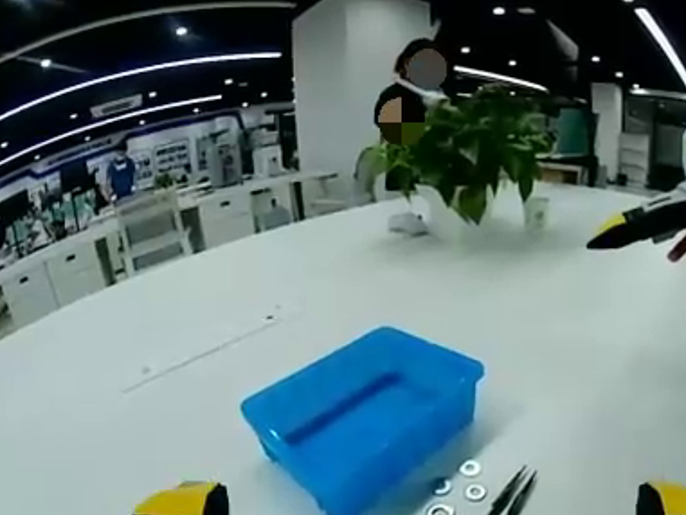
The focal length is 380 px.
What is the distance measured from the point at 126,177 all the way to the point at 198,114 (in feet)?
4.655

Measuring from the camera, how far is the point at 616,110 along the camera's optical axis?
173.93 inches

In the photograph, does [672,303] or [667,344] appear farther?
[672,303]

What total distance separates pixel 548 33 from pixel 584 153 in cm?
68.2

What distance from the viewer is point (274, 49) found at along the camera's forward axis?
4.452 meters

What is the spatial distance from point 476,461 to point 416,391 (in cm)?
10.3

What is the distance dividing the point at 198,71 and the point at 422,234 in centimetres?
516.3

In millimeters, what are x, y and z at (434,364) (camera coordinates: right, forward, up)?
(79, 316, -94)

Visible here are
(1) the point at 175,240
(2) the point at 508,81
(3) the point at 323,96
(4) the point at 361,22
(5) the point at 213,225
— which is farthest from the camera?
(2) the point at 508,81

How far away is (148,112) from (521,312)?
5901mm

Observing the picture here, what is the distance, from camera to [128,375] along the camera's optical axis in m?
0.449

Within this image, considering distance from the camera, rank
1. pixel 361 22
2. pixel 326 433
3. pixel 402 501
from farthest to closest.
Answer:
pixel 361 22, pixel 326 433, pixel 402 501

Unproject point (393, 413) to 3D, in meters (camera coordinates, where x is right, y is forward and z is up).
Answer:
(0.042, 0.315, -0.137)

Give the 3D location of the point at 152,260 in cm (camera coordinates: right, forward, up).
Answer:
(-129.7, 234.5, 3.0)

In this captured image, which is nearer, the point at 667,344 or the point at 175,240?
the point at 667,344

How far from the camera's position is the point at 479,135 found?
0.624m

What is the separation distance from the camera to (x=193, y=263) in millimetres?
936

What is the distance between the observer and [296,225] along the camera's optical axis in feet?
3.864

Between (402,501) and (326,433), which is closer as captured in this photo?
(402,501)

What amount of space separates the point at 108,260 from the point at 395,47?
10.435 feet

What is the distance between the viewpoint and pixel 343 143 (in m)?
3.590

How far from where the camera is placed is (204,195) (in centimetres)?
275.4

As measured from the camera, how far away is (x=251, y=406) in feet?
0.919
